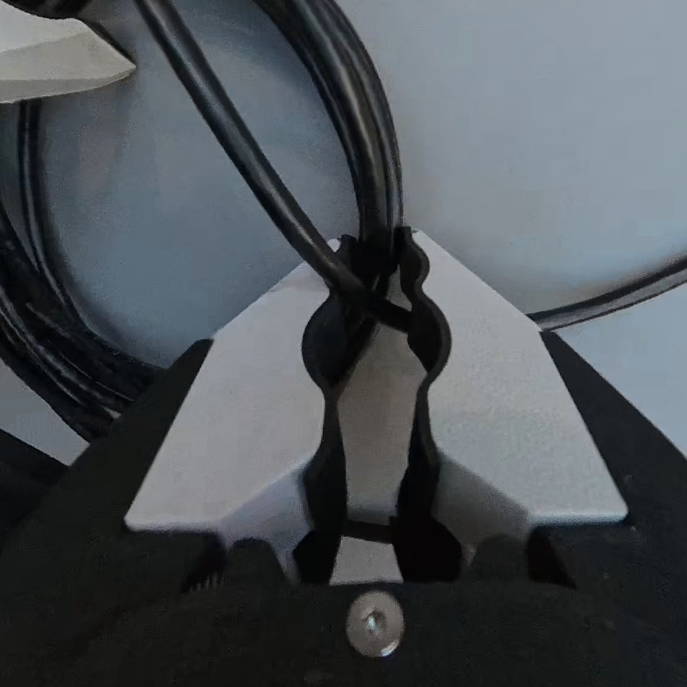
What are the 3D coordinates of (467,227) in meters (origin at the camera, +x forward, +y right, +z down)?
(0.143, 0.039, -0.036)

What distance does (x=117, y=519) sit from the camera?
70 millimetres

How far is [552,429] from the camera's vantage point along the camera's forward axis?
0.08 meters

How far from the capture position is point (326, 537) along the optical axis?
19.8cm

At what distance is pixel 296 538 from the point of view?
7.8 cm

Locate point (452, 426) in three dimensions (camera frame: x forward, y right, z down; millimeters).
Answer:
(78, 18, 12)

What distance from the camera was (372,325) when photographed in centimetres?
15.0

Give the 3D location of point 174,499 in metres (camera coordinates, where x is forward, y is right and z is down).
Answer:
(0.072, -0.022, 0.020)

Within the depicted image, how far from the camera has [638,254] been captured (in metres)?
0.13

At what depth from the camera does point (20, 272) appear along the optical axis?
19.5 cm

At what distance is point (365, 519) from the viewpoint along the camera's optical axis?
0.20 meters

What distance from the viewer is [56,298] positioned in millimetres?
199
